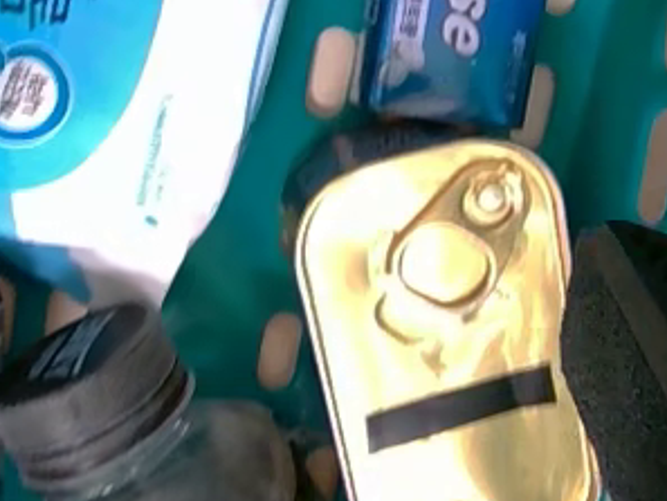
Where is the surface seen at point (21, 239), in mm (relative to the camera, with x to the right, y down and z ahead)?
(-63, -2, 174)

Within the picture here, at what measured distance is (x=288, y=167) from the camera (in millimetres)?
219

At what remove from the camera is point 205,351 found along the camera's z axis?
231mm

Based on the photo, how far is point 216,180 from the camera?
0.18 m

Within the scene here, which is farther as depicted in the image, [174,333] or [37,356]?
[174,333]

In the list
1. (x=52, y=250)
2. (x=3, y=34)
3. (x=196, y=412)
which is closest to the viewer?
(x=3, y=34)

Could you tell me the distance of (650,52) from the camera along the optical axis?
202 millimetres

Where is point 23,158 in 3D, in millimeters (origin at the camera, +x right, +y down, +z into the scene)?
(-60, -18, 166)

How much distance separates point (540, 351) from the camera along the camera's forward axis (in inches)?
7.57

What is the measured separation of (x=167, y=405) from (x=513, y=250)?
7.8cm

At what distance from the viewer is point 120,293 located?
19.1 cm

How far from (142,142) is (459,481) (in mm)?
100

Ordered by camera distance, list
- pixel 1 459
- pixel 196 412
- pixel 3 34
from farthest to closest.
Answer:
pixel 1 459 > pixel 196 412 > pixel 3 34

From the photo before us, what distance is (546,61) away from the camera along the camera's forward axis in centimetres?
22.2

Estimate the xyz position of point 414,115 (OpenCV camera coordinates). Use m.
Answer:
(0.018, -0.030, 0.195)

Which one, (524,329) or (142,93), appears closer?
(142,93)

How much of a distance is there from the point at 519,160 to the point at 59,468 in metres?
0.11

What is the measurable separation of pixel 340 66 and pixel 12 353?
4.03 inches

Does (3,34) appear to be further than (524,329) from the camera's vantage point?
No

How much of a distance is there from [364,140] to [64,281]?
7.2cm

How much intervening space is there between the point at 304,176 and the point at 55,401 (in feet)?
0.24

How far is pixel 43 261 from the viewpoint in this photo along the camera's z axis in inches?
7.23

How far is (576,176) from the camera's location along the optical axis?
22.5cm
